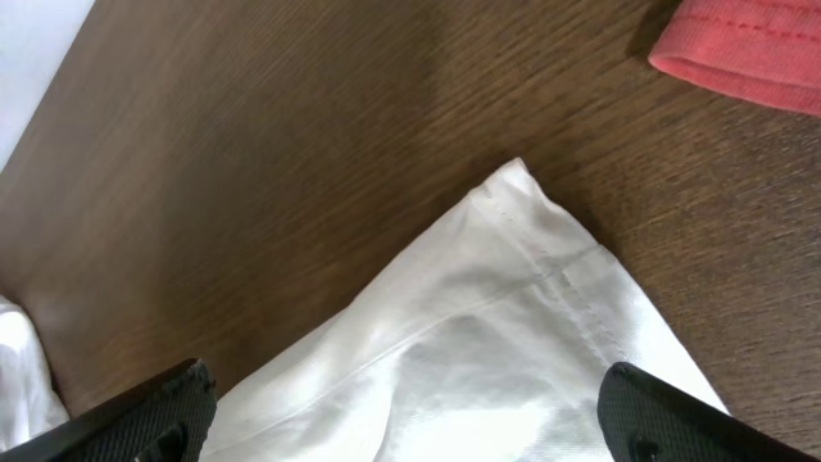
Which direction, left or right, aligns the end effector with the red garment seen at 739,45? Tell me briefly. Right, no doubt.
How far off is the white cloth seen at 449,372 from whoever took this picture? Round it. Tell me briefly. 15cm from the camera.
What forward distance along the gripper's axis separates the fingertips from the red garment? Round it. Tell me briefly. 3cm along the approach axis.
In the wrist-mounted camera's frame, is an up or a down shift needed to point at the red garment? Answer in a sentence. That's a move up.
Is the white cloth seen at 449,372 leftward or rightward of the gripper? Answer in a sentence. That's right.
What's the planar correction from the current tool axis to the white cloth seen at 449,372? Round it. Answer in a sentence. Move 2cm to the right and 4cm down.
